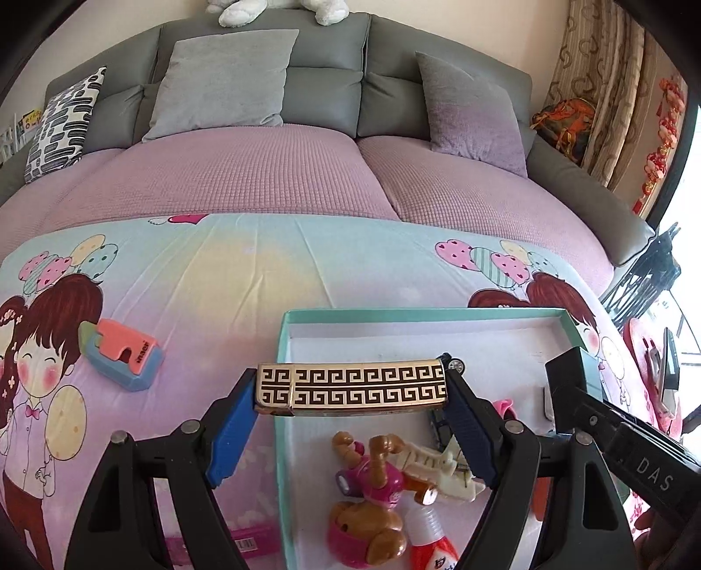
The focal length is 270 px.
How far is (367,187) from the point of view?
0.423 meters

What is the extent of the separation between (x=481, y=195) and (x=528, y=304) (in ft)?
0.966

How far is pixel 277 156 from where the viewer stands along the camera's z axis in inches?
17.20

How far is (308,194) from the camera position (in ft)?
1.197

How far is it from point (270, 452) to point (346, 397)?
8.5 cm

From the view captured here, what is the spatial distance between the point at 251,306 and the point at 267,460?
0.119m

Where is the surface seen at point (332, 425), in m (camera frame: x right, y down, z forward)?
(-0.010, 0.078, 0.158)

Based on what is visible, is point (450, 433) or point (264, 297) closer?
point (450, 433)

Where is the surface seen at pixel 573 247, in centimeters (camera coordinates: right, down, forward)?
(54.6, -13.4, 47.8)

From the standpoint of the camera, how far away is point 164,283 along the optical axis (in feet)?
0.669

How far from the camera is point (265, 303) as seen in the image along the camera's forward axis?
212 mm

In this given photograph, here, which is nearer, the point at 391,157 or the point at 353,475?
the point at 353,475

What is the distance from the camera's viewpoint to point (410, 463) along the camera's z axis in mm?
118

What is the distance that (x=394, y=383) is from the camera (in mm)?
103

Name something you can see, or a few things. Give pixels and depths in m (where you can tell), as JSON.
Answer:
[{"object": "cream hair clip", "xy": [443, 465], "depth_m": 0.111}, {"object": "teal-rimmed box", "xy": [306, 438], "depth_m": 0.149}, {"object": "glue bottle", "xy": [432, 539]}]

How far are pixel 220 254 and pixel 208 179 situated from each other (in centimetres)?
20.8

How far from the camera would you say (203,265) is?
0.226 meters

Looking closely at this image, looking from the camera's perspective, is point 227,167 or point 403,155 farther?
point 403,155
